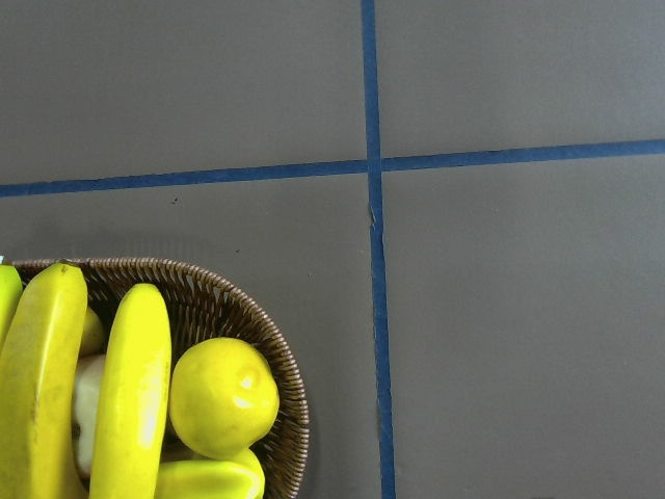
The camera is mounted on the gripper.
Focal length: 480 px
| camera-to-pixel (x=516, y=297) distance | 353 mm |
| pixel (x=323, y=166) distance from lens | 370 mm |
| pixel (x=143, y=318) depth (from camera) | 314 mm |
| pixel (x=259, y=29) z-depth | 378 mm |
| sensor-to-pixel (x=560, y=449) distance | 348 mm |
